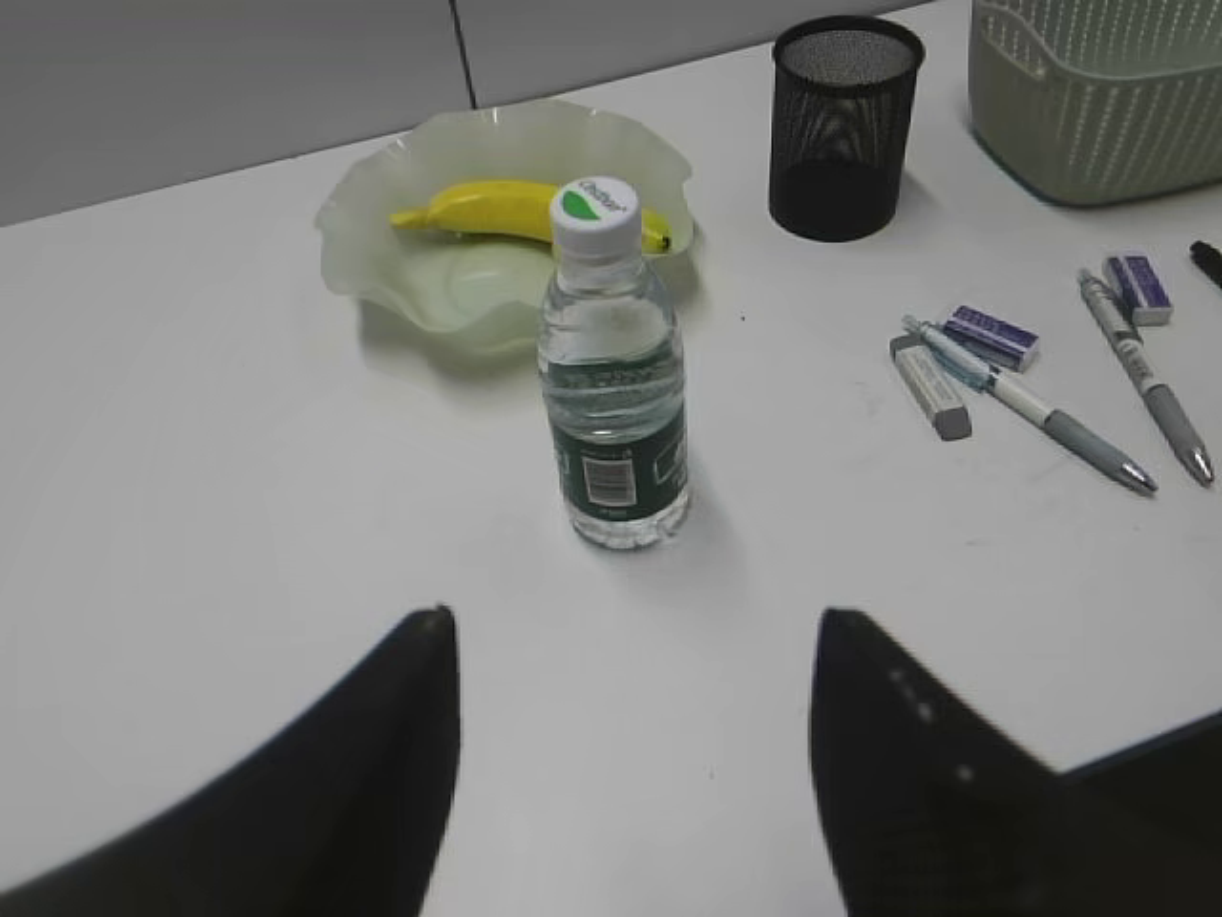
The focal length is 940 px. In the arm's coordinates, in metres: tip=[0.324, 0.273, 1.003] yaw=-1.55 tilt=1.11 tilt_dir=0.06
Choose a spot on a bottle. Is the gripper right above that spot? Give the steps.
Bottle: at (608, 329)
Where the gripper would land: below the picture
Gap right in the picture ≈ -0.014 m
Gap up in the picture ≈ 0.192 m
Picture right, in the arm's axes = (cos(yaw), sin(yaw)) = (cos(-1.55), sin(-1.55)) = (0.021, -1.000)
Picture up, in the arm's axes = (-sin(yaw), cos(yaw)) = (1.000, 0.021)
Move = gap right × picture right + gap up × picture up = -0.014 × (0.021, -1.000) + 0.192 × (1.000, 0.021) = (0.192, 0.018) m
Goal = tip + move = (0.324, 0.273) + (0.192, 0.018) = (0.516, 0.291) m
Length of the move = √(0.192² + 0.018²) = 0.193 m
Lined up (within 0.02 m)? 0.193 ≥ 0.02, so no
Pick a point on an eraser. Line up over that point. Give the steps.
Eraser: at (930, 386)
Where the gripper would land: below the picture
Gap right in the picture ≈ 0.137 m
Gap up in the picture ≈ 0.275 m
Picture right, in the arm's axes = (cos(yaw), sin(yaw)) = (cos(-1.55), sin(-1.55)) = (0.021, -1.000)
Picture up, in the arm's axes = (-sin(yaw), cos(yaw)) = (1.000, 0.021)
Move = gap right × picture right + gap up × picture up = 0.137 × (0.021, -1.000) + 0.275 × (1.000, 0.021) = (0.278, -0.131) m
Goal = tip + move = (0.324, 0.273) + (0.278, -0.131) = (0.602, 0.142) m
Length of the move = √(0.278² + (-0.131)²) = 0.307 m
Lined up already (within 0.02 m)? 0.307 ≥ 0.02, so no
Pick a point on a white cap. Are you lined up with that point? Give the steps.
White cap: at (596, 211)
Where the gripper would land: below the picture
Gap right in the picture ≈ -0.016 m
Gap up in the picture ≈ 0.206 m
Picture right, in the arm's axes = (cos(yaw), sin(yaw)) = (cos(-1.55), sin(-1.55)) = (0.021, -1.000)
Picture up, in the arm's axes = (-sin(yaw), cos(yaw)) = (1.000, 0.021)
Move = gap right × picture right + gap up × picture up = -0.016 × (0.021, -1.000) + 0.206 × (1.000, 0.021) = (0.206, 0.020) m
Goal = tip + move = (0.324, 0.273) + (0.206, 0.020) = (0.530, 0.293) m
Length of the move = √(0.206² + 0.020²) = 0.207 m
Lined up (within 0.02 m)? 0.207 ≥ 0.02, so no
